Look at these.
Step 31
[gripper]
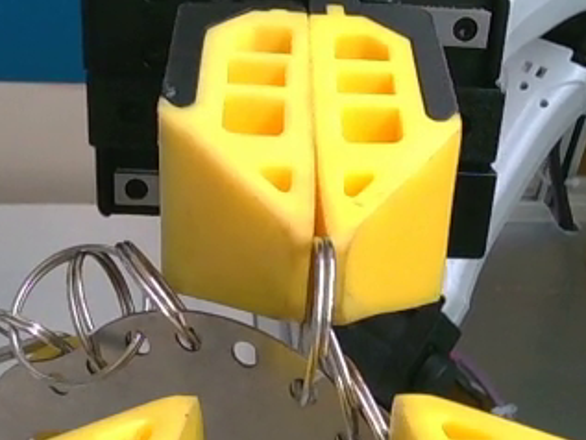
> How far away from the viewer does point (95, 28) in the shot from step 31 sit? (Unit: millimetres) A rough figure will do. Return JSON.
{"answer_mm": 161}
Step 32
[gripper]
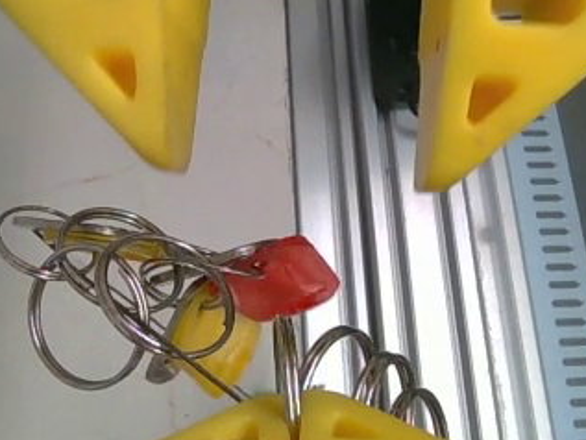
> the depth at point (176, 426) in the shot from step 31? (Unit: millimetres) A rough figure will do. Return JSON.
{"answer_mm": 83}
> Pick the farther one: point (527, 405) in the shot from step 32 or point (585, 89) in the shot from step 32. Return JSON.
{"answer": "point (585, 89) in the shot from step 32"}
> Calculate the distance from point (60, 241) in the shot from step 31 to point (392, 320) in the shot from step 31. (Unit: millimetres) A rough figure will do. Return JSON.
{"answer_mm": 389}
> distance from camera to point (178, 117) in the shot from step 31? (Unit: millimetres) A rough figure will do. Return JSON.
{"answer_mm": 115}
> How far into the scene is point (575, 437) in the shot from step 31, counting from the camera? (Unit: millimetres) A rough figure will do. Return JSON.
{"answer_mm": 578}
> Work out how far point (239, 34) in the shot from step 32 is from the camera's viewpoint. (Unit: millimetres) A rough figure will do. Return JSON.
{"answer_mm": 470}
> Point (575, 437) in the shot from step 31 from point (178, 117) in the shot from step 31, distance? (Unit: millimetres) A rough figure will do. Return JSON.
{"answer_mm": 552}
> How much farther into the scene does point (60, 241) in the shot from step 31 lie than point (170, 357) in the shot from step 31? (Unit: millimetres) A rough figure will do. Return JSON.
{"answer_mm": 587}
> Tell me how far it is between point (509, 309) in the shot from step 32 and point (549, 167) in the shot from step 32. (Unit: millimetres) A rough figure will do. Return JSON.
{"answer_mm": 98}
